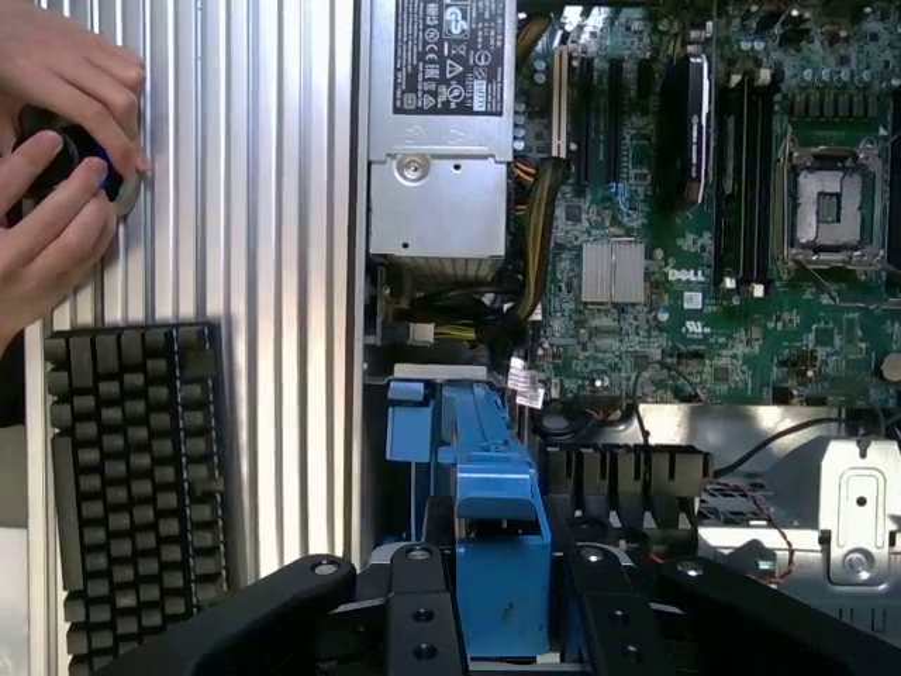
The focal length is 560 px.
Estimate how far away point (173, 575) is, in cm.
40.1
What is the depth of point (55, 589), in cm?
44.4
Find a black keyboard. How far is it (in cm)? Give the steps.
Position in the image: (135, 409)
Opposite edges: (56, 503), (223, 492)
Size in the image = √((223 − 56)² + (503 − 492)²) = 167 px
Physical size ≈ 11.9 cm
Depth = focal length × physical size / size in the image = 560 × 11.9 / 167 = 39.9 cm
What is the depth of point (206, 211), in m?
0.43
